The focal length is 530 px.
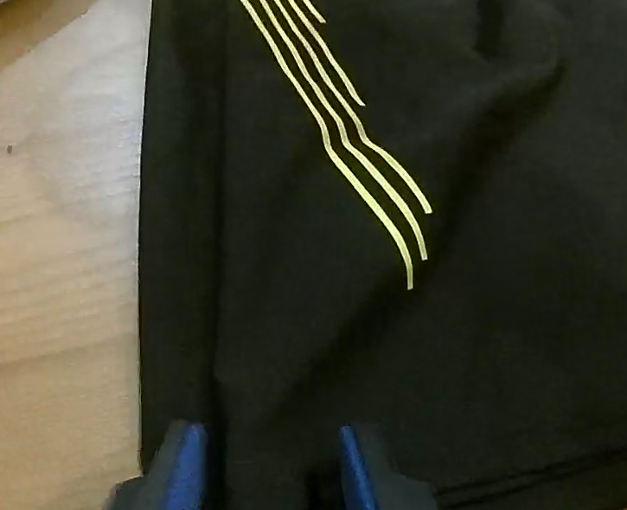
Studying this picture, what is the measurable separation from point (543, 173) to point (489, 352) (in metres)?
0.067

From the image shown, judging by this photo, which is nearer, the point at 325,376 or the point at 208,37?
the point at 325,376

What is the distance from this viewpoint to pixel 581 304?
154mm

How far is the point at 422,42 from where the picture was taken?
0.184 metres

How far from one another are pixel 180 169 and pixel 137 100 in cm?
3.9

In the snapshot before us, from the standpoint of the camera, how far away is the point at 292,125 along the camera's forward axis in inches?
6.30

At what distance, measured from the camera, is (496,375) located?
14.2cm

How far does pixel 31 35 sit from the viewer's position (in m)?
0.175

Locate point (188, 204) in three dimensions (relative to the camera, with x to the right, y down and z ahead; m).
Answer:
(-0.035, -0.014, 0.145)

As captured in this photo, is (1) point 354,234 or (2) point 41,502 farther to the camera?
(1) point 354,234

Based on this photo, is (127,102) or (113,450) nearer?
(113,450)

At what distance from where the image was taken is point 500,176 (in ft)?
0.548

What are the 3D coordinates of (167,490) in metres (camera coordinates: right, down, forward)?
(-0.026, 0.042, 0.087)

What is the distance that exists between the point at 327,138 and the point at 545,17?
13.4cm

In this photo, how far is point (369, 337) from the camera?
138mm

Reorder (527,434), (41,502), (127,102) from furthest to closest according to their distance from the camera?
(127,102) → (527,434) → (41,502)

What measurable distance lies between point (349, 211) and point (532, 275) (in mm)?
60

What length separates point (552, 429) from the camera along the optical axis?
0.137 meters

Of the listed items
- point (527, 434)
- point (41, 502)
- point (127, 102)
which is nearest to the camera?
point (41, 502)

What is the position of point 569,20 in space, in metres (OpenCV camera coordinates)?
(0.122, -0.112, 0.214)

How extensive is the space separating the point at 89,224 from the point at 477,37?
0.159 meters

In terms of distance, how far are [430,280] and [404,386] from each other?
0.104 feet

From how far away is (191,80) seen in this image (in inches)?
6.41
